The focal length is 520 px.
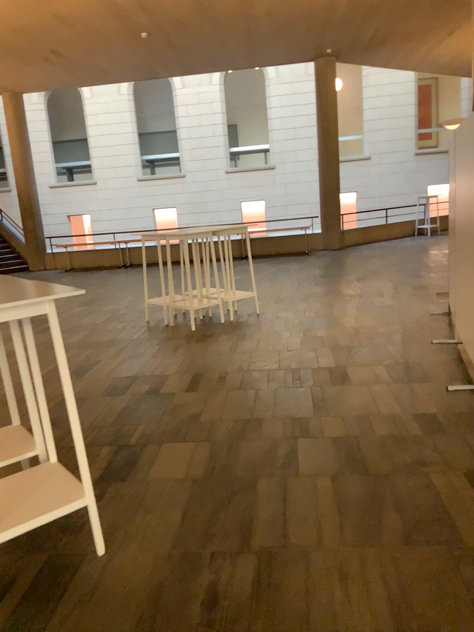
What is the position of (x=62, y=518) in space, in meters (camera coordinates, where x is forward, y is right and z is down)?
(2.63, -0.87, 1.05)

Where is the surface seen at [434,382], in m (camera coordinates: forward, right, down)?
(3.97, 1.51, 0.56)

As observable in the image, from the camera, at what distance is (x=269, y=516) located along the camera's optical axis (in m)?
2.48

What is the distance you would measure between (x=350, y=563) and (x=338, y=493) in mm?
515

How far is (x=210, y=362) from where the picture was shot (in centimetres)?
495

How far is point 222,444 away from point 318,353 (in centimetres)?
194

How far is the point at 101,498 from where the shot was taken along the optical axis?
2.74 m

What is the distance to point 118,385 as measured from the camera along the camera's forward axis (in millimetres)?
4512

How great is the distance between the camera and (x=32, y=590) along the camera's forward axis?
7.00 feet

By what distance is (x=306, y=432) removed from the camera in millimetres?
3354

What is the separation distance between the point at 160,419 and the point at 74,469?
3.42 feet

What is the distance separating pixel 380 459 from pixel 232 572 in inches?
46.3

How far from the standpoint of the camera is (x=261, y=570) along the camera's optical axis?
2125 mm

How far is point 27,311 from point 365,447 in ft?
6.75

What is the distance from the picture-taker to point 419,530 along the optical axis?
7.52 ft

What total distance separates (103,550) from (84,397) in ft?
6.86

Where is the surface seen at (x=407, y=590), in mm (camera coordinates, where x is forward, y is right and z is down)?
(1953, 639, 1047)

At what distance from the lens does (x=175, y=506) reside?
2.63m
